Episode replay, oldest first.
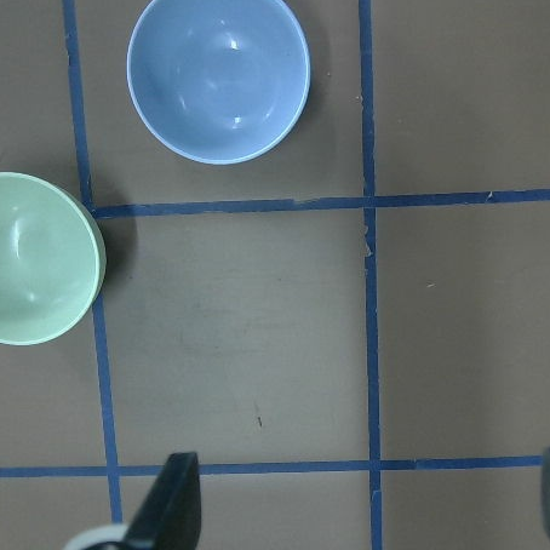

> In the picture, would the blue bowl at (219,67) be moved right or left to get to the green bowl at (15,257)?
left
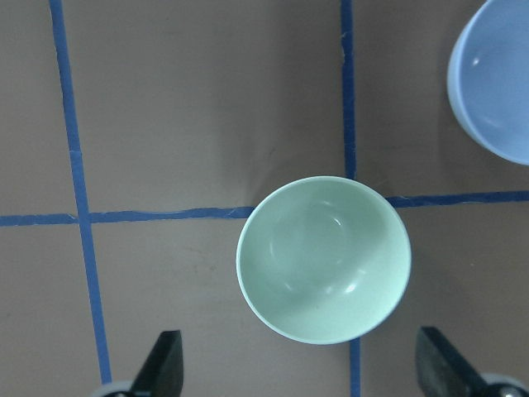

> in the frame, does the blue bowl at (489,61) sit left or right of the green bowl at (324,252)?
right
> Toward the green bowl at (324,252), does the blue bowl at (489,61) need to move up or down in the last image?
down
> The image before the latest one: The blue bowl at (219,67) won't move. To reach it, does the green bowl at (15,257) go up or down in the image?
up
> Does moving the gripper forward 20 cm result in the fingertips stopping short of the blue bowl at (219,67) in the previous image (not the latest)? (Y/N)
Y
